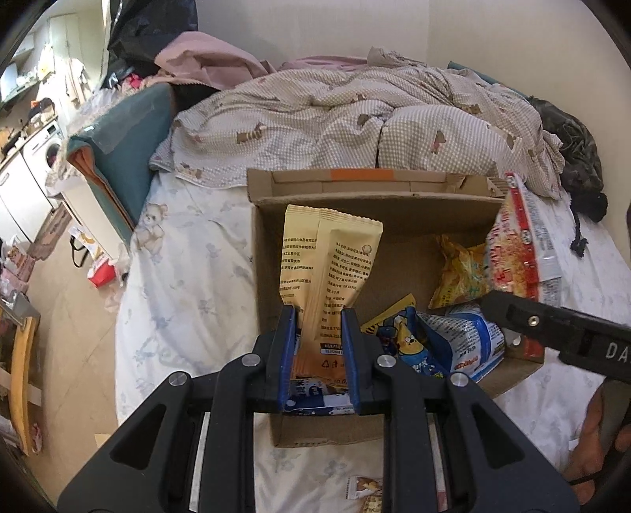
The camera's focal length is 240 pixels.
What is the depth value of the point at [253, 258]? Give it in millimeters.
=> 159
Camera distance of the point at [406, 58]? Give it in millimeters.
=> 895
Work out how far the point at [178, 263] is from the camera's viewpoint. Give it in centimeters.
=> 32.9
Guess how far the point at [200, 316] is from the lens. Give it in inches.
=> 11.0
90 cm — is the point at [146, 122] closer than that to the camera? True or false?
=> true
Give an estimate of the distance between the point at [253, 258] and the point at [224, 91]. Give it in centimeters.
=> 66.1
